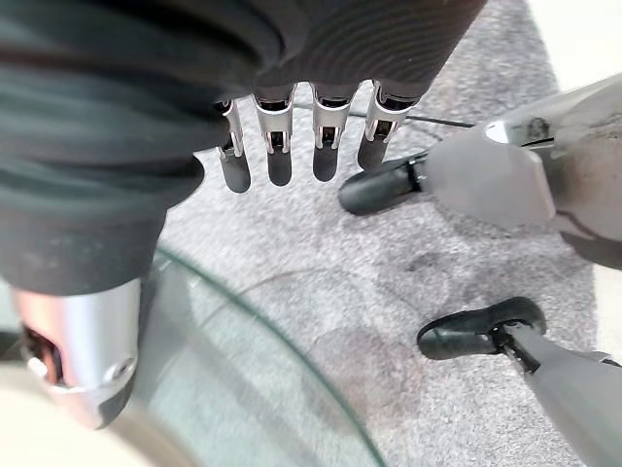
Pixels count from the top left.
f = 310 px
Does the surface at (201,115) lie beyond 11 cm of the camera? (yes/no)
No
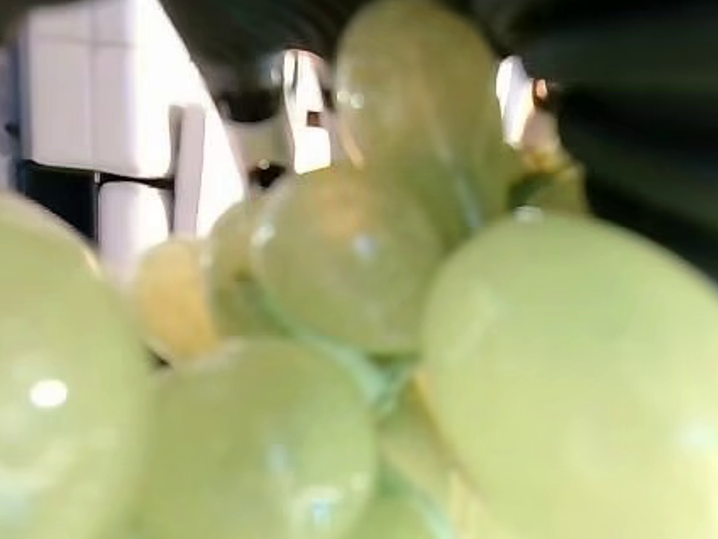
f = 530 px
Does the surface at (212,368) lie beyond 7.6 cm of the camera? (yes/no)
No
